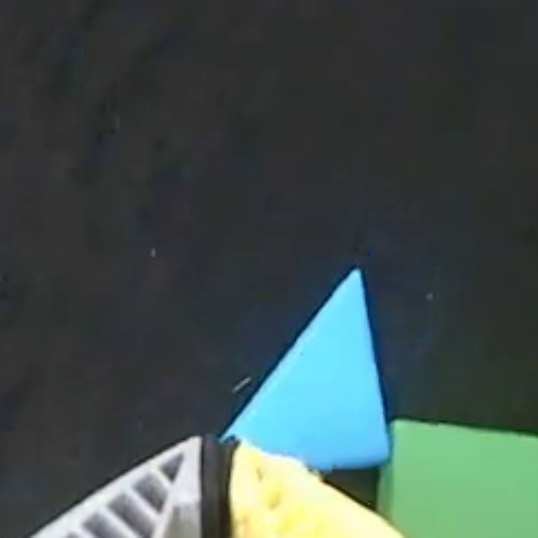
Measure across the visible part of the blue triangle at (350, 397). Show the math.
Physical size ≈ 2.2 cm
Edges: (289, 349), (388, 427)
Size in the image = sqrt((388 - 289)^2 + (427 - 349)^2) = 126 px
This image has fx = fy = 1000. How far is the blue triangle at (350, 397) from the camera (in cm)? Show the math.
Depth = focal length * physical size / size in the image = 1000 * 2.2 / 126 = 17.5 cm
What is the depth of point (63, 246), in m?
0.180
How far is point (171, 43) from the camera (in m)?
0.195
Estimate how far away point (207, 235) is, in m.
0.186
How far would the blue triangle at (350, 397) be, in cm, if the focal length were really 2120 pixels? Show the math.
Depth = focal length * physical size / size in the image = 2120 * 2.2 / 126 = 37.0 cm
